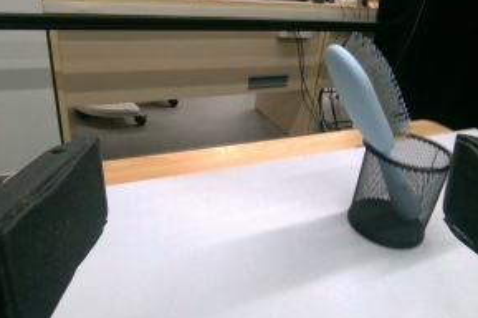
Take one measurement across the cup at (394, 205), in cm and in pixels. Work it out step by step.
Physical size: about 12.6 cm
Endpoints: (385, 246), (411, 135)
Size in pixels = sqrt((411 - 385)^2 + (246 - 135)^2) = 114 px
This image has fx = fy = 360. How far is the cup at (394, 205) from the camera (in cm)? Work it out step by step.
Depth = focal length * physical size / size in pixels = 360 * 12.6 / 114 = 39.8 cm
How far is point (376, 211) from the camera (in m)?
0.369
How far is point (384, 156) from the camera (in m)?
0.344
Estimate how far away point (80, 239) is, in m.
0.079
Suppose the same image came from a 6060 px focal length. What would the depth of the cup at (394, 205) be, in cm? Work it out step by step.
Depth = focal length * physical size / size in pixels = 6060 * 12.6 / 114 = 669.8 cm
